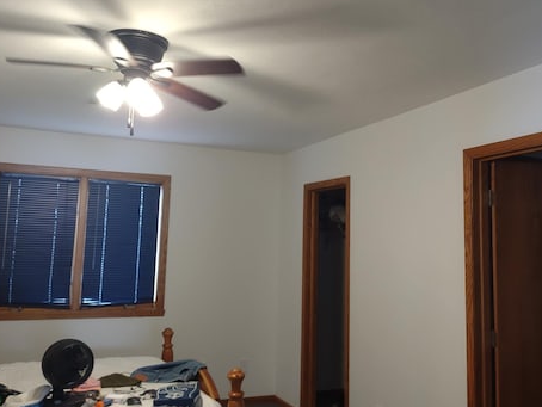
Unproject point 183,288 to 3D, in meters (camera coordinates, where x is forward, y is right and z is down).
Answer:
(5.34, -0.87, 0.84)

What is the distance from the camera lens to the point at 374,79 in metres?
3.06

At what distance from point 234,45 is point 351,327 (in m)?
2.63

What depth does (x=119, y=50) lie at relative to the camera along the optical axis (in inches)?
106

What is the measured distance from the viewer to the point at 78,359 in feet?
10.2

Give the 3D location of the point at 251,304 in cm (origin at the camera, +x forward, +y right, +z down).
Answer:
(561, -20, 106)

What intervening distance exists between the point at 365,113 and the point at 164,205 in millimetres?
2378

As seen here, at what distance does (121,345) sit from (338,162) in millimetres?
2635

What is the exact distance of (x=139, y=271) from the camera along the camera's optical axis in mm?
5232

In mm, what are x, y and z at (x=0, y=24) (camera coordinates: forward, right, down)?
(2441, -1239, -823)

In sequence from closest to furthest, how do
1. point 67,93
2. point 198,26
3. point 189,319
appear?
point 198,26 < point 67,93 < point 189,319

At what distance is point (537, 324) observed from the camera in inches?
125

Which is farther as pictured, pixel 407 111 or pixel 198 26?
pixel 407 111

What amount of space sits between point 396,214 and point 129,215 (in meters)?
2.68

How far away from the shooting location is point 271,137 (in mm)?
4899

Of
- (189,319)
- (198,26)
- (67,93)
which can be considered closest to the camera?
(198,26)

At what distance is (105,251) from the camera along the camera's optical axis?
5.11 metres

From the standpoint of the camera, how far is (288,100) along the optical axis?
358 centimetres

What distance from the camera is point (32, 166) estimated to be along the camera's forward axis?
4852mm

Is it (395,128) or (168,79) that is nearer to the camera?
(168,79)

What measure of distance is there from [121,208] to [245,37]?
3121mm

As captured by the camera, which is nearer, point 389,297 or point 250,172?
point 389,297

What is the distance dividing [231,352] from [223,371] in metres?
0.20
